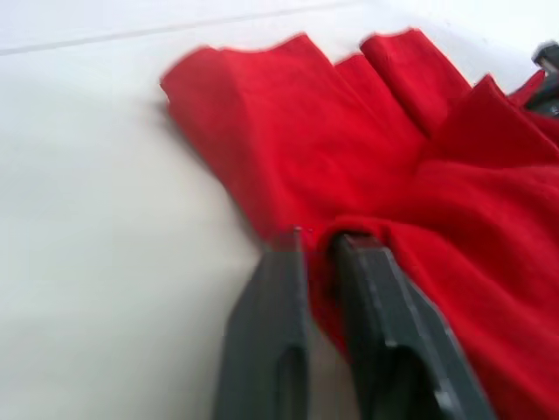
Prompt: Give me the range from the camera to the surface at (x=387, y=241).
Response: 86mm

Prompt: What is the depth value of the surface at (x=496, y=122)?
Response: 141mm

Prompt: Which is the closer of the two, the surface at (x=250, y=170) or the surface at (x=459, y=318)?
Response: the surface at (x=459, y=318)

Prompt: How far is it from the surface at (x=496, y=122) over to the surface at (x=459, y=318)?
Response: 97mm

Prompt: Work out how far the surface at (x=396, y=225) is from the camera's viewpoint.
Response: 91mm

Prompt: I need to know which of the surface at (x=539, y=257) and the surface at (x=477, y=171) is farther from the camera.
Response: the surface at (x=477, y=171)

